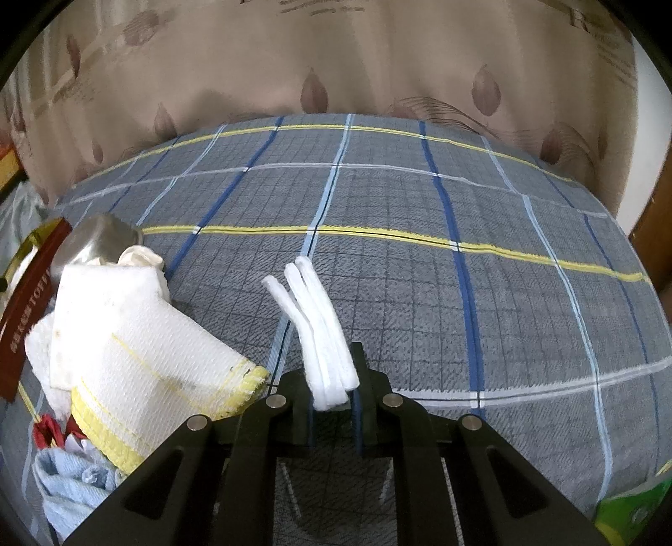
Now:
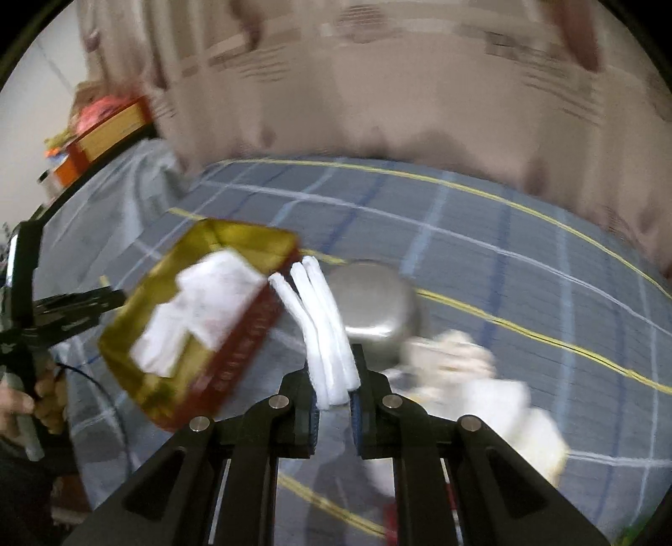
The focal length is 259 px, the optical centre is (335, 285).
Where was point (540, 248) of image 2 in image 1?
[305, 152]
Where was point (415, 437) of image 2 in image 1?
on the gripper
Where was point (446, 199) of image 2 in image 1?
[211, 149]
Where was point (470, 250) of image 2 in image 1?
[209, 180]
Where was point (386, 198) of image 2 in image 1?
[159, 168]
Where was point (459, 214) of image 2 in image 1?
[217, 156]
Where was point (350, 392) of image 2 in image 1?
on the gripper
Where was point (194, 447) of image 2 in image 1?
on the gripper
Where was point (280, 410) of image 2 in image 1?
on the gripper
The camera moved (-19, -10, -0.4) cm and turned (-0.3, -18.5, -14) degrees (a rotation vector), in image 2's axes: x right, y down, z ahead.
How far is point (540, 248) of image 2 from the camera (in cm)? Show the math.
Match in image 1: (305, 152)
Lens distortion: too large to triangulate
Depth ~ 26.9 cm
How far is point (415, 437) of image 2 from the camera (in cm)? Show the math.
Match in image 1: it moves with the camera, so can't triangulate
Depth ~ 6.2 cm
